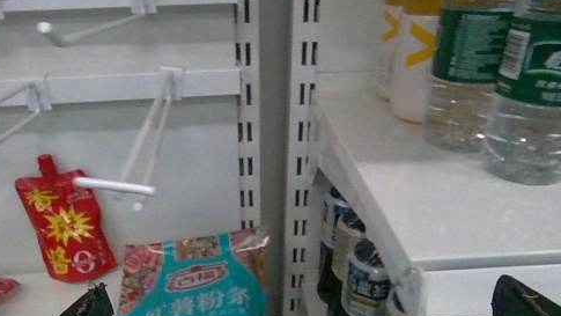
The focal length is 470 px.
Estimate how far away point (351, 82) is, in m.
0.563
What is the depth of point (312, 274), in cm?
70.8
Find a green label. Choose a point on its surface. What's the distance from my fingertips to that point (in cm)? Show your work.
Where the fingertips would meet: at (297, 309), depth ≈ 10.0 cm
Green label: at (471, 35), depth ≈ 34.8 cm
Ahead = object depth − fingertip depth = 34.8 − 10.0 = 24.8 cm
Right of the fingertips ≈ 15.4 cm
Down from the fingertips ≈ -15.1 cm
Total distance = √(ahead² + right² + down²) = √(24.8² + 15.4² + (-15.1)²) = 32.9 cm
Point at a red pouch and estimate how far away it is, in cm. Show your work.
Location: (65, 214)
Edge pixels: (42, 156), (89, 280)
Size in pixels = √((89 − 42)² + (280 − 156)²) = 133 px
Actual size ≈ 17.4 cm
Distance from the camera = focal length × actual size ÷ size in pixels = 470 × 17.4 ÷ 133 = 61.5 cm
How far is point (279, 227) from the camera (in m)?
0.698
